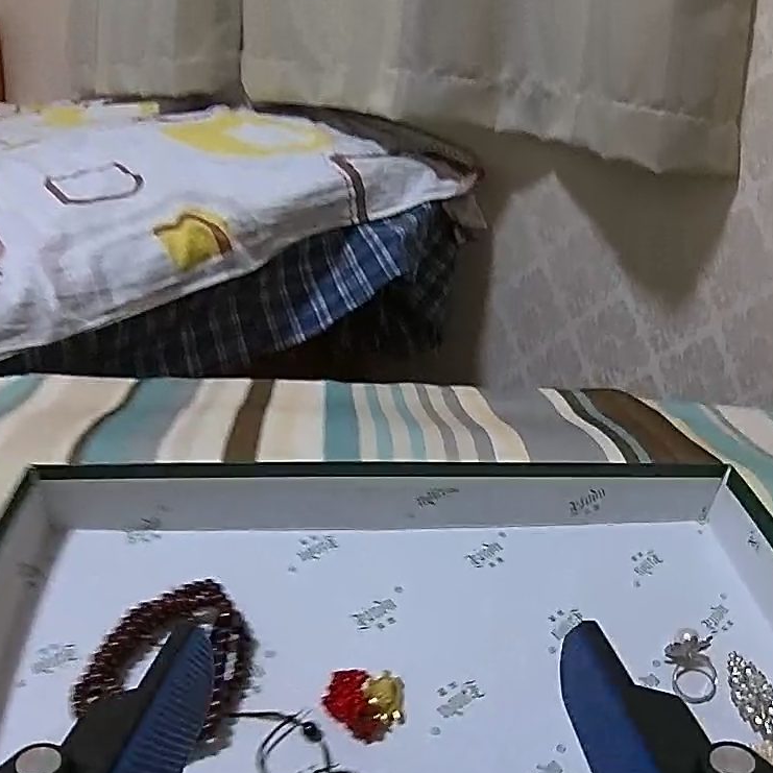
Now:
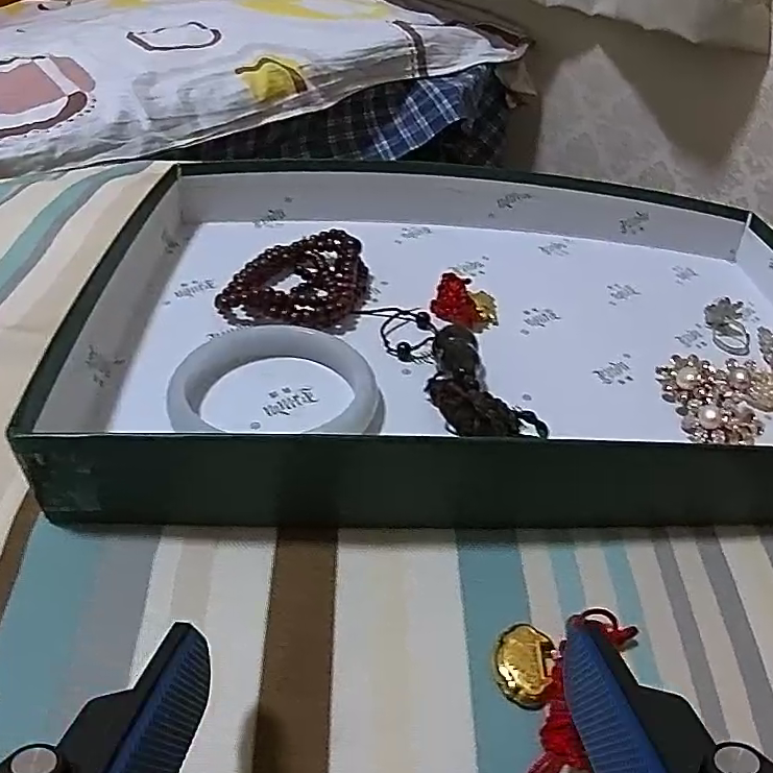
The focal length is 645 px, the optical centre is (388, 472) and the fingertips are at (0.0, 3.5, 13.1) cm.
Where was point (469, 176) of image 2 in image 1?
[383, 472]
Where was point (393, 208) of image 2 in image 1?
[292, 511]
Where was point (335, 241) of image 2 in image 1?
[208, 598]
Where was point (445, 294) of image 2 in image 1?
[338, 694]
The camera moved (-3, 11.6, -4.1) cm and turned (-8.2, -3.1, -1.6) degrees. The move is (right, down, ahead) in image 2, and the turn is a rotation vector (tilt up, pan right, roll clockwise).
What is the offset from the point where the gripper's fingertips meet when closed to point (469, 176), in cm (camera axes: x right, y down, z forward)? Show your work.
Same point in image 1: (383, 472)
Lens distortion: too large to triangulate
Estimated depth ≈ 30.8 cm
Right of the camera ≈ 4.2 cm
Down from the camera ≈ -15.4 cm
From the fingertips = (right, down, depth) − fingertips = (4.2, -15.4, 30.8) − (0.0, 3.5, 13.1) = (4.2, -18.9, 17.7) cm
Between the fingers? no
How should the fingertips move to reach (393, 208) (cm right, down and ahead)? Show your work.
Same point in image 1: (292, 511)
Lens distortion: too large to triangulate
Estimated depth ≈ 31.7 cm
Right of the camera ≈ 0.3 cm
Down from the camera ≈ -13.8 cm
From the fingertips = (right, down, depth) − fingertips = (0.3, -13.8, 31.7) − (0.0, 3.5, 13.1) = (0.3, -17.3, 18.6) cm
Between the fingers? no
